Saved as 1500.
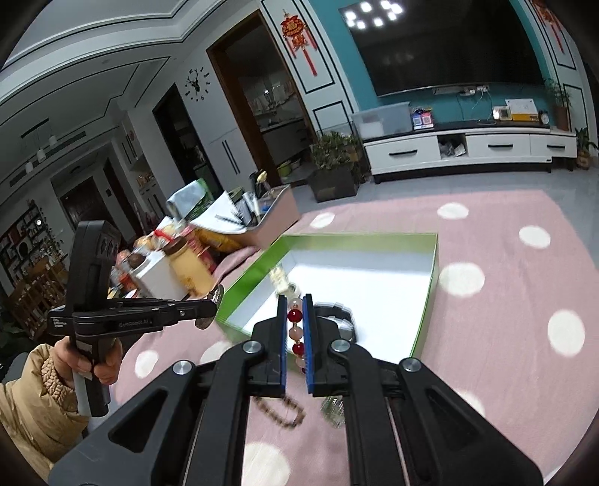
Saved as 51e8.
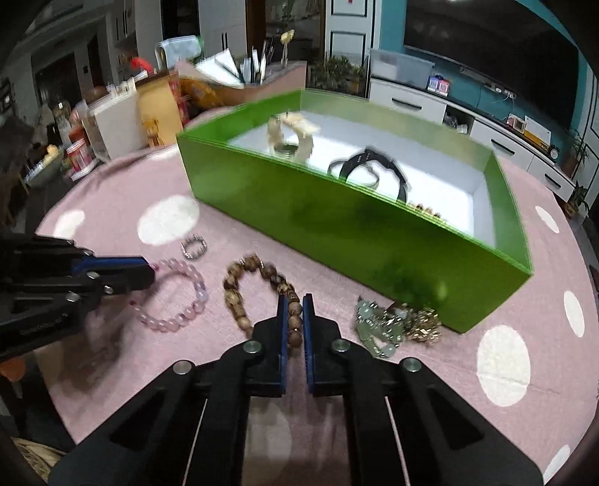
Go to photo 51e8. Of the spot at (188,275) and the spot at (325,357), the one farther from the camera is the spot at (188,275).
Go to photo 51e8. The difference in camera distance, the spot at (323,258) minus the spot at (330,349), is 83 mm.
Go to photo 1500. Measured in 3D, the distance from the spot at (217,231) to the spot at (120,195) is 5006 mm.
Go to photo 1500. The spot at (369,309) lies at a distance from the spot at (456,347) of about 133 mm.
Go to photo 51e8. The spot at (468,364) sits 108 mm from the camera.
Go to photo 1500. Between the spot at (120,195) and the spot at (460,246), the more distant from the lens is the spot at (120,195).
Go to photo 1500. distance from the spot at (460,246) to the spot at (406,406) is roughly 364 mm
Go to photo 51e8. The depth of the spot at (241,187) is 162 mm.
